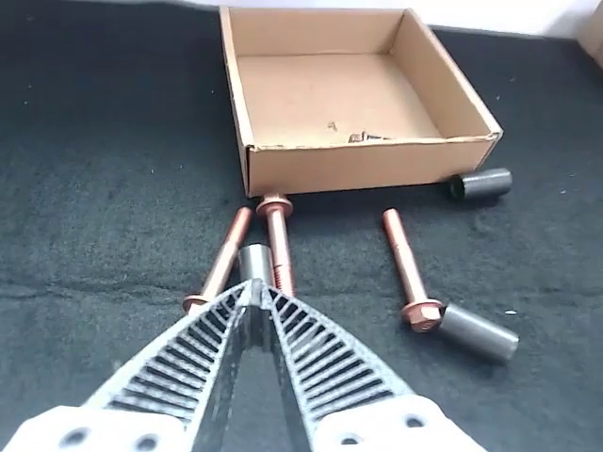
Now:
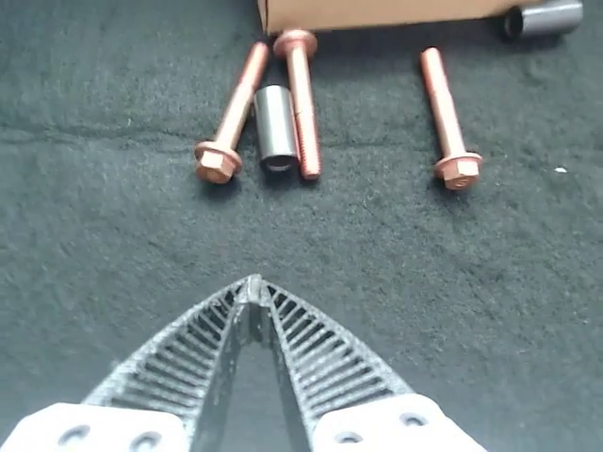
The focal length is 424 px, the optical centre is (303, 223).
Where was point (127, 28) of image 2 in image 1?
[132, 197]
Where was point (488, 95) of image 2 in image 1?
[442, 247]
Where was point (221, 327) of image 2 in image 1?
on the gripper
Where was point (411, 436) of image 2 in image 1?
on the gripper
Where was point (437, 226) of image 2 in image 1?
[406, 368]
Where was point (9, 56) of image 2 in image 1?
[23, 220]
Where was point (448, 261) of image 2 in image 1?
hidden
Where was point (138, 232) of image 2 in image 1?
hidden
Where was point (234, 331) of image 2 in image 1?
on the gripper
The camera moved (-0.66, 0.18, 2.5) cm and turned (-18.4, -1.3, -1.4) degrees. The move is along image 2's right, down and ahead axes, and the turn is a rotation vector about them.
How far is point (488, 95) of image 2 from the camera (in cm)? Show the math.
In image 1: (442, 247)
Lens distortion: small
With the camera's turn undone = (442, 247) rotated by (18.4, 1.3, 1.4) degrees = (459, 112)
Shift in x = 459 - 488 = -29 px
Pixels from centre = 459 - 303 = 156 px
Depth = (focal length × move right - pixels from centre × move ahead) / shift = (424 × (-0.66) - 156 × 2.5) / (-29) = (-279.84 - 390) / (-29) = -669.84 / (-29) = 23.1 cm
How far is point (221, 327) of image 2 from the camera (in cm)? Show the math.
In image 1: it moves with the camera, so can't triangulate
Depth by eye ≈ 11.0 cm
